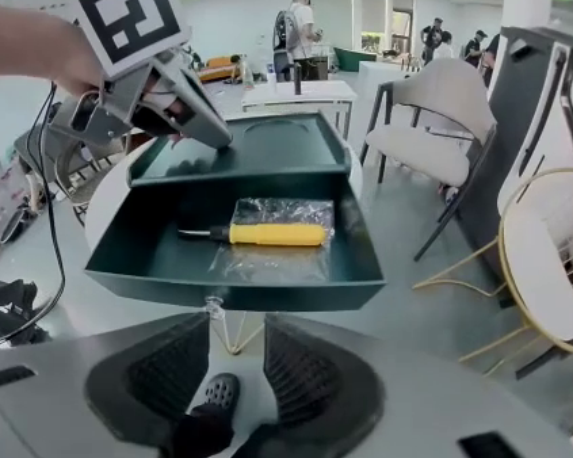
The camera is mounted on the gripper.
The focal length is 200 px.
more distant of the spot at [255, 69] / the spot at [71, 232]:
the spot at [255, 69]
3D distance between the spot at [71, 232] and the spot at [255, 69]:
5.743 m
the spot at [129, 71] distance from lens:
0.088 m
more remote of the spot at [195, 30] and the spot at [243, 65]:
the spot at [195, 30]
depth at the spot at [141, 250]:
0.191 m
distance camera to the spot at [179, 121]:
0.151 m
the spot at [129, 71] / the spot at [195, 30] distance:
6.296 m
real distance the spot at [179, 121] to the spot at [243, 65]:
1.199 m
